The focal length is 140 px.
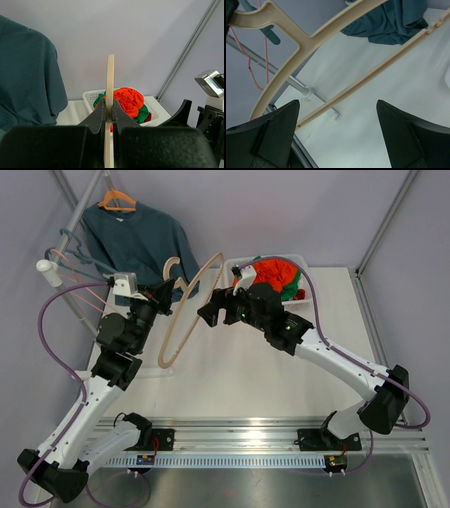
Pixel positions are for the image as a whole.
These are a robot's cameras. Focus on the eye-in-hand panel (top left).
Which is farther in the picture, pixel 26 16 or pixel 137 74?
pixel 137 74

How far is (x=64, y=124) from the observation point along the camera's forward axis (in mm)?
606

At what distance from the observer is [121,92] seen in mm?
645

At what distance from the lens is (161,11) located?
642 mm

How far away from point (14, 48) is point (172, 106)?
0.953 metres

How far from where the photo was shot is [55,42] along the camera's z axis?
535mm

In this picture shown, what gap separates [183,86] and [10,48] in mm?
921

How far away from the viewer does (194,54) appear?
32.67 inches

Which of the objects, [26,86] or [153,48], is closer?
[26,86]

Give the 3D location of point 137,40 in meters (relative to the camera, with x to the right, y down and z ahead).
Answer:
(0.123, -0.225, 0.687)

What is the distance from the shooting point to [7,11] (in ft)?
1.389

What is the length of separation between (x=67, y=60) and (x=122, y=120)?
568 millimetres

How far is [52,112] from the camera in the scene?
48.7cm

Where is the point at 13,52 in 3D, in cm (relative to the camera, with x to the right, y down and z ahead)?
(-28.7, -9.4, 38.9)

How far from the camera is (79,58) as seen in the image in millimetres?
618

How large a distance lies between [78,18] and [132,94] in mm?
400

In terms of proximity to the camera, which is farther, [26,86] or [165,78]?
[165,78]
